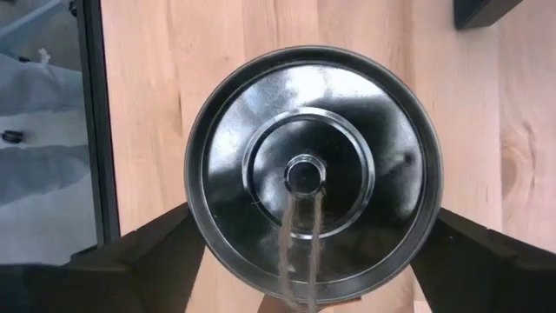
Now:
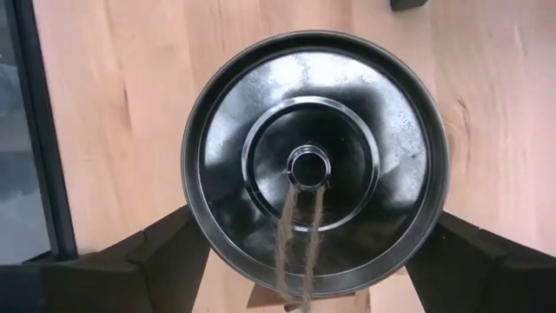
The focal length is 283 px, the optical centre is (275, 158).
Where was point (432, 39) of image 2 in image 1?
[497, 59]
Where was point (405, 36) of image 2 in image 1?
[468, 55]
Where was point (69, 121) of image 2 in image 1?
[124, 125]
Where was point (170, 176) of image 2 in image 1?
hidden
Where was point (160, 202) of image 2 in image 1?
hidden
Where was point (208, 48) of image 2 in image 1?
hidden
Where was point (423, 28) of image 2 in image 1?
[488, 47]
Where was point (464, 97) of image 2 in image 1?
[530, 121]
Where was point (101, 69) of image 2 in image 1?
[158, 77]
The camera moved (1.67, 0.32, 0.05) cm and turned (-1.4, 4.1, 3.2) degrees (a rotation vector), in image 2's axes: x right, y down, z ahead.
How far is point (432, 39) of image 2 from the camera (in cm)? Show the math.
In image 1: (497, 59)
Lens distortion: small
Corrected for the turn = (497, 59) rotated by (1.4, -4.1, -3.2) degrees = (462, 45)
Shift in x = 462 - 432 = 30 px
Pixels from centre = 462 - 275 = 187 px
Depth = (focal length · move right - pixels from centre · move ahead) / shift = (283 · 1.67 - 187 · 0.05) / 30 = (472.61 - 9.35) / 30 = 463.26 / 30 = 15.4 cm
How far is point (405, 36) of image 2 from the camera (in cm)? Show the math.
In image 1: (468, 55)
Lens distortion: small
Corrected for the turn = (468, 55) rotated by (1.4, -4.1, -3.2) degrees = (435, 42)
Shift in x = 435 - 405 = 30 px
Pixels from centre = 435 - 275 = 160 px
Depth = (focal length · move right - pixels from centre · move ahead) / shift = (283 · 1.67 - 160 · 0.05) / 30 = (472.61 - 8) / 30 = 464.61 / 30 = 15.5 cm
